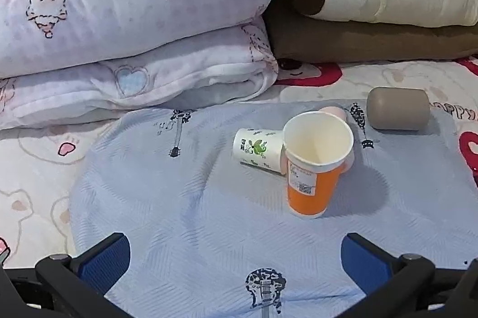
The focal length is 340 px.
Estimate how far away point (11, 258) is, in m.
0.445
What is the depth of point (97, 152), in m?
0.580
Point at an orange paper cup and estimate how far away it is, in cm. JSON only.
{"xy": [317, 138], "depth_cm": 40.7}
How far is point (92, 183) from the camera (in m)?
0.528
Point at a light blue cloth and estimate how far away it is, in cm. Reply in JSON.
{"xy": [221, 253], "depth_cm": 43.3}
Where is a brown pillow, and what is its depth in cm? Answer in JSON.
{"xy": [304, 39], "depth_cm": 69.0}
